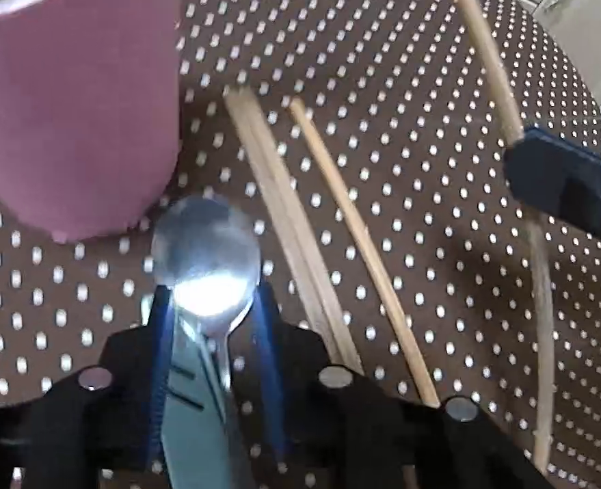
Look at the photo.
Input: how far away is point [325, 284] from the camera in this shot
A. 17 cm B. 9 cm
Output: A.
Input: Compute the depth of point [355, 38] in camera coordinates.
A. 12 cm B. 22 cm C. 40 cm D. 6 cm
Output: B.
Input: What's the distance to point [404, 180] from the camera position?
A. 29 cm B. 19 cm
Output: B.
